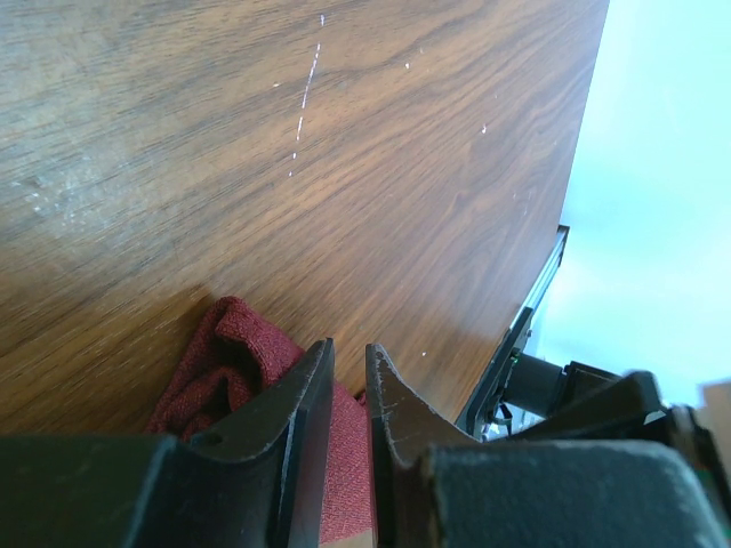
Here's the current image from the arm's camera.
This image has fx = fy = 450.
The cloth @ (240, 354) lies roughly 3.7 cm from the fingertips.
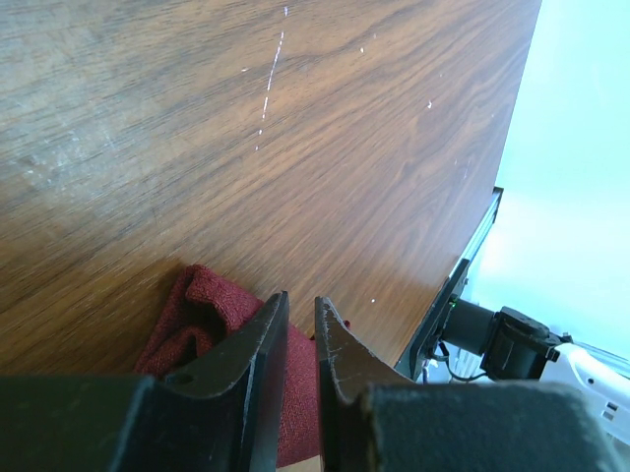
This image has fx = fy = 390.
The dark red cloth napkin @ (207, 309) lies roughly 3.8 cm from the fingertips.
